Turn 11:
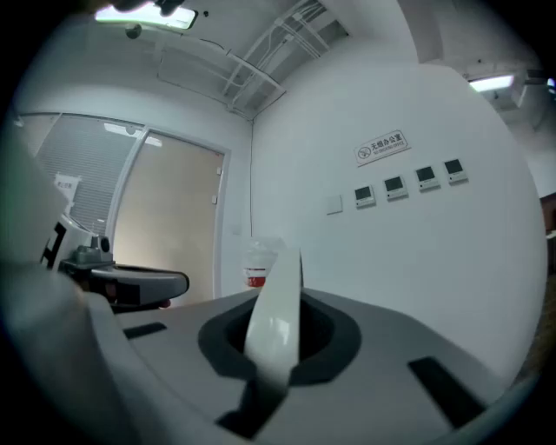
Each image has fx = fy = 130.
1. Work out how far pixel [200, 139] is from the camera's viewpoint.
roughly 1191mm
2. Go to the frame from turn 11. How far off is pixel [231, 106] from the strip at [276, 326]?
roughly 2333mm
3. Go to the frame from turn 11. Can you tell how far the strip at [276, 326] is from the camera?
roughly 51mm
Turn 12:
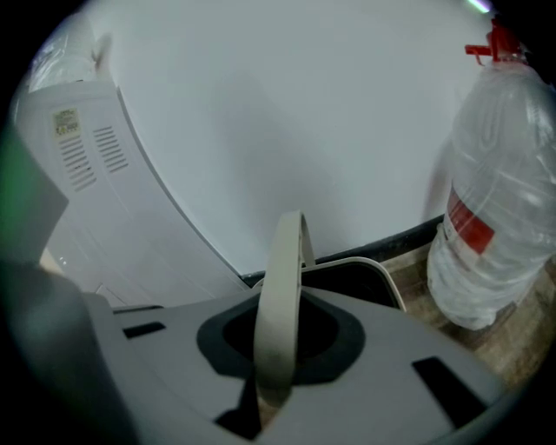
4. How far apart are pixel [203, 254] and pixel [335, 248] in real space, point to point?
roughly 374mm
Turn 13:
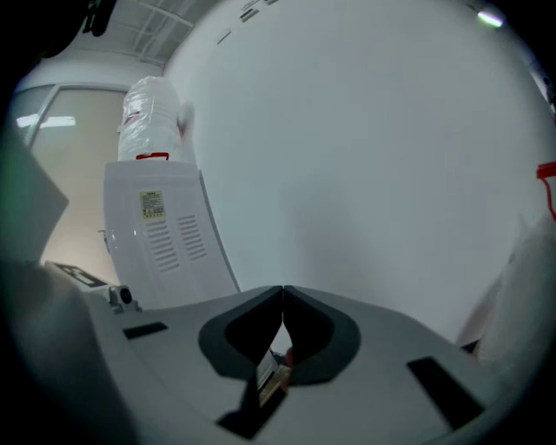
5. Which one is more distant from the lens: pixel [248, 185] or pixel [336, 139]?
pixel [248, 185]
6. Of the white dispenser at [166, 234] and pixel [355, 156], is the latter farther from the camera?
no
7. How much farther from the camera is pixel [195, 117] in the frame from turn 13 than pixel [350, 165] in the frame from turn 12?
147mm
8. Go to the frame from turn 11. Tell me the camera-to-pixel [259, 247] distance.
roughly 649mm
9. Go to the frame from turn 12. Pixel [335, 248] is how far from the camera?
roughly 344mm
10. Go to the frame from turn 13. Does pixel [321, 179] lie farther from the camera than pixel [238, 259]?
no
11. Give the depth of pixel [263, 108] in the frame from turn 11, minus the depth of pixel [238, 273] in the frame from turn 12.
1092mm
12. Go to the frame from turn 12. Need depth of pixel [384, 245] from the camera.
roughly 316mm
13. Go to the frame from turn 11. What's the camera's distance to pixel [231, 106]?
roughly 1468mm
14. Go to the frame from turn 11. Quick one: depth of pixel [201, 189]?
roughly 1190mm
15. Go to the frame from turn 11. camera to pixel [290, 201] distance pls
roughly 871mm
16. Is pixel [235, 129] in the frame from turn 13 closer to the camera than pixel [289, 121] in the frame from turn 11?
yes
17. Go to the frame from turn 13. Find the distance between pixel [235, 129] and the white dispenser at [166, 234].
roughly 318mm
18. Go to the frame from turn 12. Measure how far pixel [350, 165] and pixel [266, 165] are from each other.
roughly 162mm
